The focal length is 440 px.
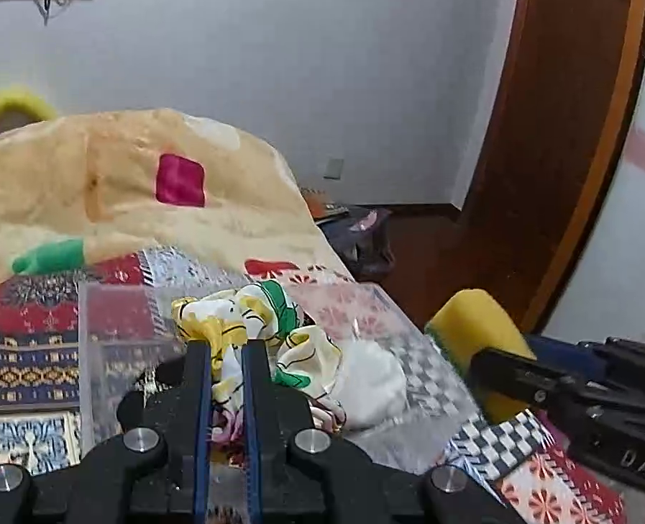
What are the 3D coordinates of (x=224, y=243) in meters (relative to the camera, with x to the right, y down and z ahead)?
(-0.141, -0.026, 0.627)

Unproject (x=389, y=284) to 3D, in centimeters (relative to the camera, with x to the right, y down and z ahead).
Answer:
(26.0, 8.7, 169.7)

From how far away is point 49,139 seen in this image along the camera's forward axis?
59.1 centimetres

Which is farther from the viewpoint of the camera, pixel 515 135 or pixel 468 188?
pixel 468 188

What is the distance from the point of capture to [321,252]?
73.8 centimetres

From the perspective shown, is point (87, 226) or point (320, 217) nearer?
point (87, 226)

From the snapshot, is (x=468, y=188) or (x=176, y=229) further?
(x=468, y=188)

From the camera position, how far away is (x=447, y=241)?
7.264ft

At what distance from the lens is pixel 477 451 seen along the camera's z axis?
0.350 m

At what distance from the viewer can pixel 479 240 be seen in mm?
2273

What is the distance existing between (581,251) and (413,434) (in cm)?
121.5

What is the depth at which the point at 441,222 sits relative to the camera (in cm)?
236.3

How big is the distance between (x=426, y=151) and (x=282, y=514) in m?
2.224

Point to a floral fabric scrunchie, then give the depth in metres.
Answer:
[264, 325], 0.154 metres

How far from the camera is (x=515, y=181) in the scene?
204.9cm

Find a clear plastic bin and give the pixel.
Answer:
(121,331)

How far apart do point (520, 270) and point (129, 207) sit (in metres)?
1.934

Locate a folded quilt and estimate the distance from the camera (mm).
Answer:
(100, 201), 596 mm

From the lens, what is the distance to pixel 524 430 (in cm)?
38.9

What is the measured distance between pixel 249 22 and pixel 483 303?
1481 millimetres
